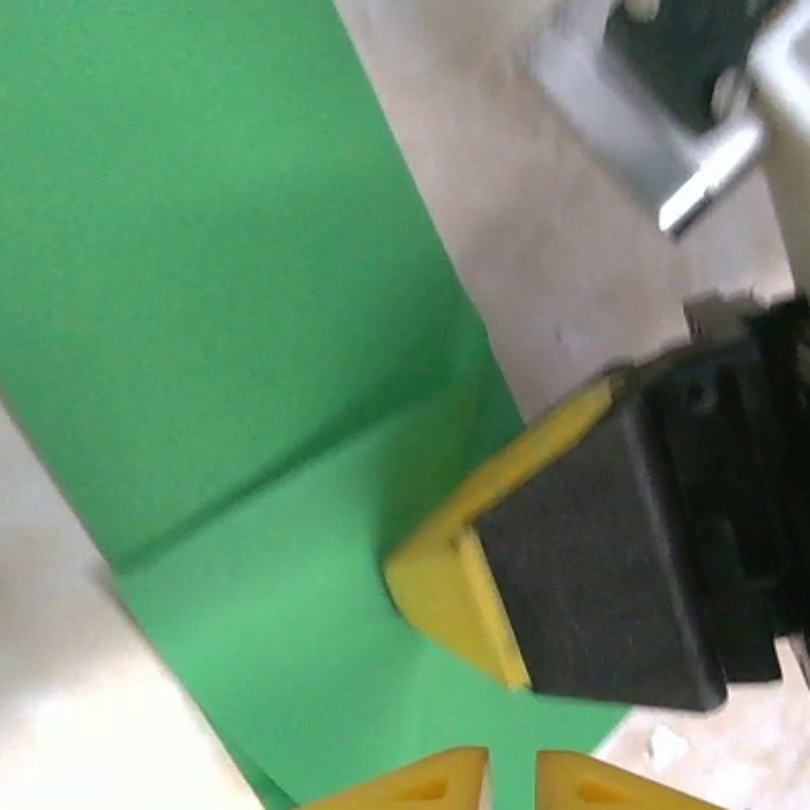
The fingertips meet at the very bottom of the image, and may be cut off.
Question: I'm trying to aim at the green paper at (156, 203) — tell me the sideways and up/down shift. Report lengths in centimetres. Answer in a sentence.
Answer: In the plane perpendicular to the gripper's axis, the tool must move to align with the green paper at (156, 203) by 6.7 centimetres left and 5.6 centimetres up.

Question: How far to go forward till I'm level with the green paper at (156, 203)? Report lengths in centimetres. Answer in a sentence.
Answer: The along-axis distance from the fingertips to the green paper at (156, 203) works out to 8.9 centimetres.

